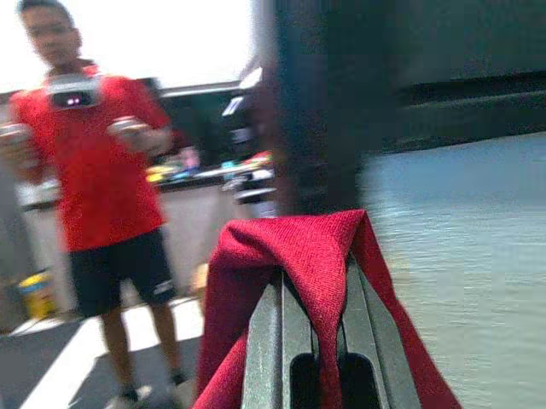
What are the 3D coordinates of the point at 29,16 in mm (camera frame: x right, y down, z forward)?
(-674, -513, 956)

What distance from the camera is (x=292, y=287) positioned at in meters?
0.082

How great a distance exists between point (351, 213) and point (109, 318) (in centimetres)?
133.0

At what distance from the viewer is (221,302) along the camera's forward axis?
107 millimetres

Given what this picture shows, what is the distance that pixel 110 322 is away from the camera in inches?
48.05

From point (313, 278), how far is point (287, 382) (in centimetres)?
2.3

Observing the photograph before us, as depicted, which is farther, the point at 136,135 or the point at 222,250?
the point at 136,135

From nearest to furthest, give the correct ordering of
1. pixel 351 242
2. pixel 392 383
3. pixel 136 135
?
pixel 392 383
pixel 351 242
pixel 136 135

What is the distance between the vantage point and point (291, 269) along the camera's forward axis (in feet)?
0.267

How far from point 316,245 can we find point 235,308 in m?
0.037

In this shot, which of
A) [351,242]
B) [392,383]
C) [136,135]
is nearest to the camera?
[392,383]

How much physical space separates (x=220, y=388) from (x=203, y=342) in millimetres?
24

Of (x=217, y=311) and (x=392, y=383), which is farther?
(x=217, y=311)

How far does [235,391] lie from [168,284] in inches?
47.51

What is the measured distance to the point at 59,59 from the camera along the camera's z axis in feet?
3.306

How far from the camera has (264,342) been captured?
0.237 ft

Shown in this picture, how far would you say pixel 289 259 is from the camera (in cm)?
8.3

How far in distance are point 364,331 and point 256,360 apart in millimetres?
23

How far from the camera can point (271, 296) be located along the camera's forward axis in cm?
8.3

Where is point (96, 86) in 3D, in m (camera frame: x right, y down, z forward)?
(-0.508, -0.332, 0.991)

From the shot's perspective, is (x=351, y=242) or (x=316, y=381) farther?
(x=351, y=242)

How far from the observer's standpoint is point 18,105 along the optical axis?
1035 mm

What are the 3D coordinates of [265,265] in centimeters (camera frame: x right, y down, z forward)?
(-0.2, 1.8, 9.5)
